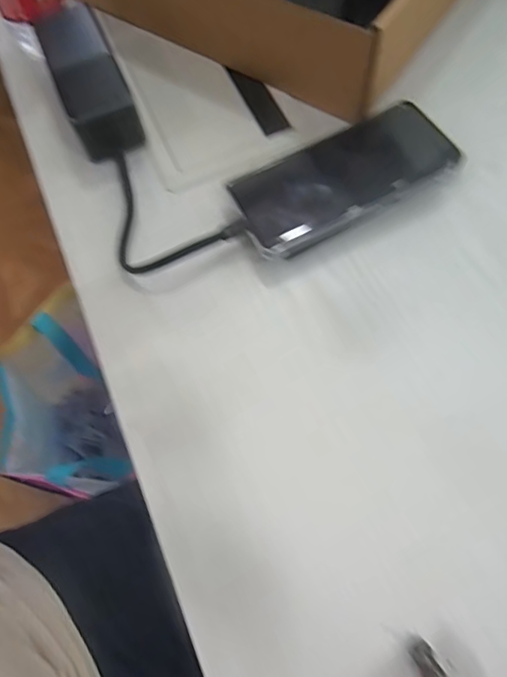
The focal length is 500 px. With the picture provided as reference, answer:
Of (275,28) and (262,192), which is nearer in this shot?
(262,192)

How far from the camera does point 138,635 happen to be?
0.412m

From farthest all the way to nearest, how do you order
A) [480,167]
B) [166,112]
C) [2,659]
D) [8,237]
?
[8,237] > [166,112] > [480,167] > [2,659]

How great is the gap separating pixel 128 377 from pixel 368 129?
261 mm

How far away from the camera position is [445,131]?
396 millimetres

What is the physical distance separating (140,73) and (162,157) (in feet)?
0.360

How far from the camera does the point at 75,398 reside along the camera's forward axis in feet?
3.232

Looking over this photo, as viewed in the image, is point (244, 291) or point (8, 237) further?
point (8, 237)

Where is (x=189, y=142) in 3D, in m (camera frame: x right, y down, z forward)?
(-0.054, -0.166, 0.420)

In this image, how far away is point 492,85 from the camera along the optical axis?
0.422m

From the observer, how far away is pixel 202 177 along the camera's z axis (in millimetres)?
402

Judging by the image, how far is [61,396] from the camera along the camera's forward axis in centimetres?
97.9

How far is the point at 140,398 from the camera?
0.333m

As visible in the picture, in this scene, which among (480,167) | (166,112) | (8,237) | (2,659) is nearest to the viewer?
(2,659)

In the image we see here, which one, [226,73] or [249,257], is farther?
[226,73]

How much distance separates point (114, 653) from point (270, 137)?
44.4 centimetres

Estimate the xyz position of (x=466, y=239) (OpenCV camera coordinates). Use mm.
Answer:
(160, -74, 373)

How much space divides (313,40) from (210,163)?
0.131 m

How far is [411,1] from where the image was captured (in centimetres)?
35.4

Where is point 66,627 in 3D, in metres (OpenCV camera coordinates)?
(-0.144, 0.223, 0.383)

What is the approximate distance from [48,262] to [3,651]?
1.000 meters

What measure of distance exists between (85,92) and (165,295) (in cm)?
16.5

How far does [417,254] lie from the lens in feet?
1.219
